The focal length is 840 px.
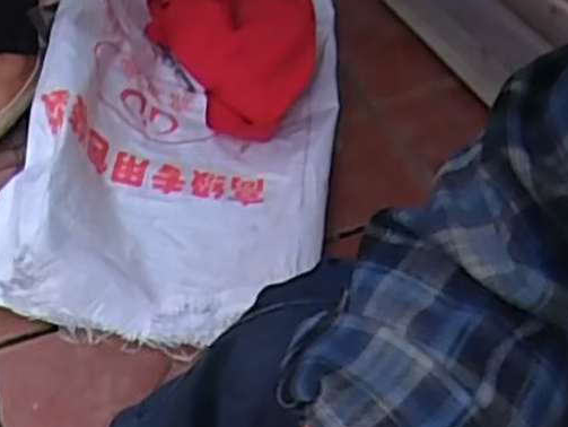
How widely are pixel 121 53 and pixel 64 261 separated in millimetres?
434

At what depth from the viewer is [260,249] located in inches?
41.07

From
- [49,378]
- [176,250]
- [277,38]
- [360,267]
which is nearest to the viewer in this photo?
[360,267]

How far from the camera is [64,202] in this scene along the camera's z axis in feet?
3.176

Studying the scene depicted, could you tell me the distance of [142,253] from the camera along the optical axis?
1.040 metres

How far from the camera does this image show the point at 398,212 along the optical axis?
37.2 cm

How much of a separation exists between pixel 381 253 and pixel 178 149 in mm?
844

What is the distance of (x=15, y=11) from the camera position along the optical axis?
1.200m

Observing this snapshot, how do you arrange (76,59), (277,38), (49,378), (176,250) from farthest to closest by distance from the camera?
(277,38), (76,59), (176,250), (49,378)

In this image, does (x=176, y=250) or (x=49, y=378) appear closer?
(x=49, y=378)

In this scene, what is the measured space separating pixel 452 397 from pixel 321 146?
889 millimetres

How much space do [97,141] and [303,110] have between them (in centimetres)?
33.0

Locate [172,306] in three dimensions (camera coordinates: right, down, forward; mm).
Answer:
(-132, 110, 991)

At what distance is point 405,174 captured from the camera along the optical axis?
1.198m

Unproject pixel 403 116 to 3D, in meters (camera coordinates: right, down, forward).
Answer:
(0.175, -0.142, 1.247)

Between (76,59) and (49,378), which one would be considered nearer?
(49,378)

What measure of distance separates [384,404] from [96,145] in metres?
0.851

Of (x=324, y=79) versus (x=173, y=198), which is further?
(x=324, y=79)

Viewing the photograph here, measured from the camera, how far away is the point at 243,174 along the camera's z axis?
116.6cm

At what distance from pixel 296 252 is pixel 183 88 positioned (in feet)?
1.267

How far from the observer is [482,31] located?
1.239 meters

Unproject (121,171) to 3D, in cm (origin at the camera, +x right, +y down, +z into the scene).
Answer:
(-21.9, -5.7, 112.4)

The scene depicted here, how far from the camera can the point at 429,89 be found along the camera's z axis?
4.239 feet
